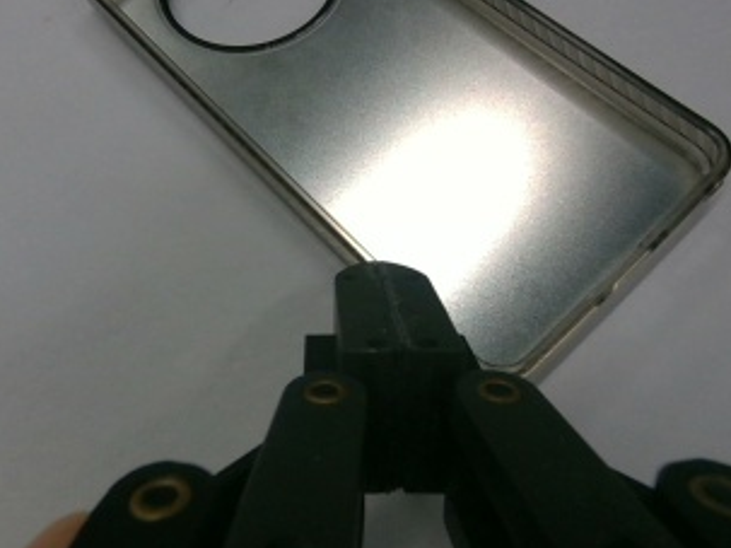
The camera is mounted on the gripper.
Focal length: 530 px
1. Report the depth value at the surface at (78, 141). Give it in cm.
13 cm
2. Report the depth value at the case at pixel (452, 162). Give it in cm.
13 cm
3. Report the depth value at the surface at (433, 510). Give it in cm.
9 cm
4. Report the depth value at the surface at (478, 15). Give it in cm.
15 cm
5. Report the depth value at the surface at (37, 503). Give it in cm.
10 cm
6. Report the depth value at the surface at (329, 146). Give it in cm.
13 cm
